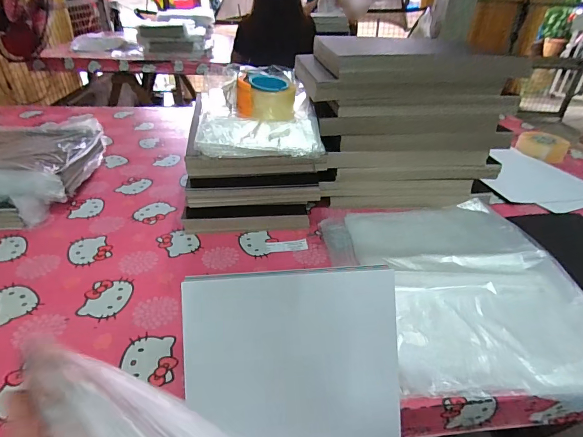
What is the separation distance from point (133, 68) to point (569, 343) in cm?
231.9

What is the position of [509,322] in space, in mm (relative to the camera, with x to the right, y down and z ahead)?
(337, 161, 539)

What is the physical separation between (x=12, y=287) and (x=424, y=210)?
80.3cm

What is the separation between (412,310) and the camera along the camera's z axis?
0.559m

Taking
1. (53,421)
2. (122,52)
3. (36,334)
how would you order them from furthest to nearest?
(122,52) → (36,334) → (53,421)

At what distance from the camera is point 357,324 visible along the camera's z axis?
1.386ft

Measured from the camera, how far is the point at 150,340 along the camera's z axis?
50.6 cm

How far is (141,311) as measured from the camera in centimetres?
54.6

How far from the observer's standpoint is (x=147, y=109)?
4.342ft

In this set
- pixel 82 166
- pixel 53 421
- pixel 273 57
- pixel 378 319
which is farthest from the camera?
pixel 273 57

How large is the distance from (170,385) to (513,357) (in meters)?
0.468

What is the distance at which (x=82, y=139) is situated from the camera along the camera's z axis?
0.858 metres

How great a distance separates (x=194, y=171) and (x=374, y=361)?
421 mm

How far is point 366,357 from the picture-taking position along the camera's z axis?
1.367 feet

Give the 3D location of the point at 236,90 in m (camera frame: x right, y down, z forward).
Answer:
(-0.108, -0.254, 0.692)

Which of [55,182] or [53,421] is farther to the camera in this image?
[55,182]

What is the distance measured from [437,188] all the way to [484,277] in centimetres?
26.5

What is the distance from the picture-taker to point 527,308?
1.844ft

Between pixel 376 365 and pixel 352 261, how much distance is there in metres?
0.253

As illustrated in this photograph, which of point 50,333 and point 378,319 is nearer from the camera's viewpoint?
point 378,319

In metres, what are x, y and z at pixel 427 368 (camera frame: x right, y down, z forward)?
(0.188, 0.206, 0.480)

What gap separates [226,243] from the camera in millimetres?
686
